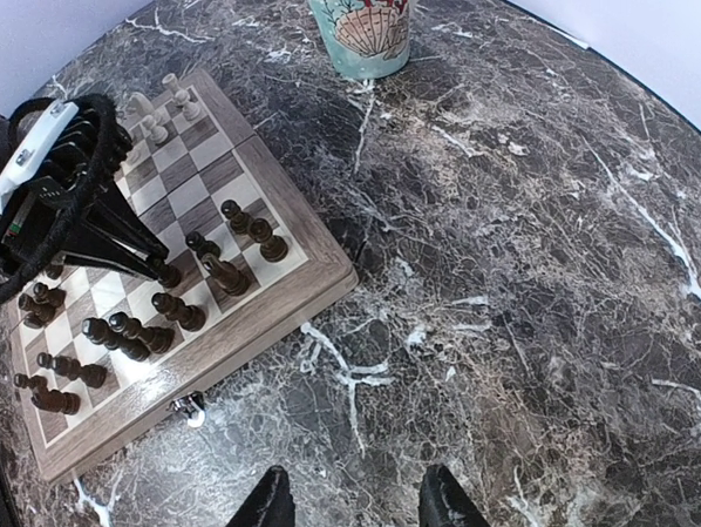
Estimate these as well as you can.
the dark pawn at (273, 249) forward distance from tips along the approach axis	16.2 cm.
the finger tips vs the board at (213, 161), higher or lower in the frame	Lower.
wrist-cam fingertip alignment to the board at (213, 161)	11.1 cm to the left and 4.5 cm up.
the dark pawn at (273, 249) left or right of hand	Left.
